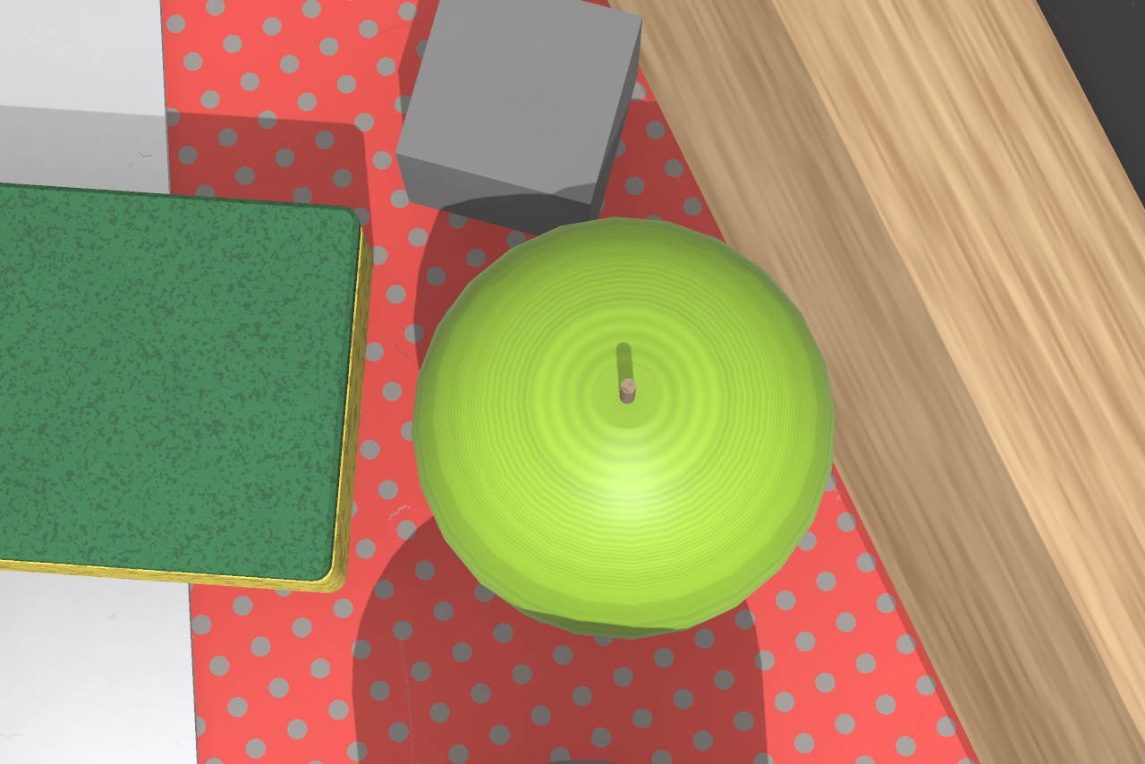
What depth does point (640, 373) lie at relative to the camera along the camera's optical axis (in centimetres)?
38.3

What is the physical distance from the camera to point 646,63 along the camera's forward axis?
1.165m

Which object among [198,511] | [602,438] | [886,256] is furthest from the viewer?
[886,256]

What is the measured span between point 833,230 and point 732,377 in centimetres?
77.4

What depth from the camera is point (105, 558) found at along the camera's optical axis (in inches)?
16.21

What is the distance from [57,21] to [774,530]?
0.588 ft

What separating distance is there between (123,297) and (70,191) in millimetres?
22

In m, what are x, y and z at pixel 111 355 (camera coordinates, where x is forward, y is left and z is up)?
(0.418, 0.082, 0.005)

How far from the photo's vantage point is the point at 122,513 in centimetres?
41.3

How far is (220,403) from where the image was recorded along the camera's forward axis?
416 mm

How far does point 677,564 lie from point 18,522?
0.385 ft

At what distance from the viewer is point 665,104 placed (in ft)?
3.809

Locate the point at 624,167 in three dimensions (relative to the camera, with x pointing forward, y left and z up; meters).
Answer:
(0.460, -0.010, 0.042)

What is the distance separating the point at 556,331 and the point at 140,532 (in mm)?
85

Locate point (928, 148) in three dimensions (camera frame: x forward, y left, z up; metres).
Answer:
(1.157, -0.175, 0.115)

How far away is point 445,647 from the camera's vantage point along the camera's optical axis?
0.444 metres

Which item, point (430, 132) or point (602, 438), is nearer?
point (602, 438)

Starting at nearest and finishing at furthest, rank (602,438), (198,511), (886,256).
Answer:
(602,438), (198,511), (886,256)

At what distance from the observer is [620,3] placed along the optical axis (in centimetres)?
117.0

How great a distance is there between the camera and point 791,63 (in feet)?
3.820

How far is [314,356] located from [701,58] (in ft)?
2.531

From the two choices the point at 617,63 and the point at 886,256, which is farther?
the point at 886,256

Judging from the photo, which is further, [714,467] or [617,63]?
[617,63]
